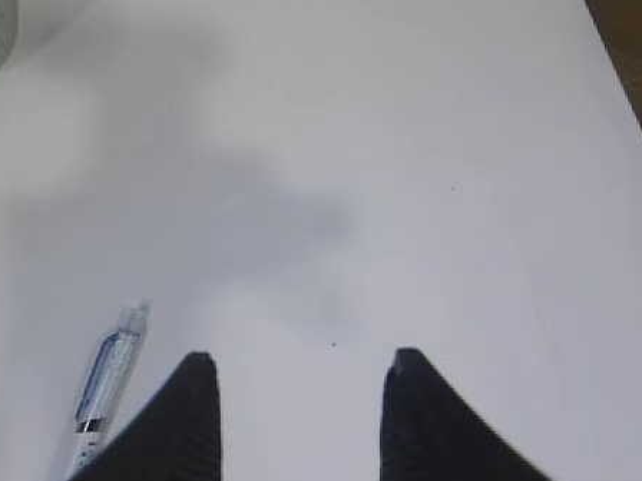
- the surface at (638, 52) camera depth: 108.2 cm
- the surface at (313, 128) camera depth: 37.3 cm
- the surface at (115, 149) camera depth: 37.0 cm
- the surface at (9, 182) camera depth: 36.7 cm
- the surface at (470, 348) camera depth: 35.6 cm
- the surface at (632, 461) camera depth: 34.9 cm
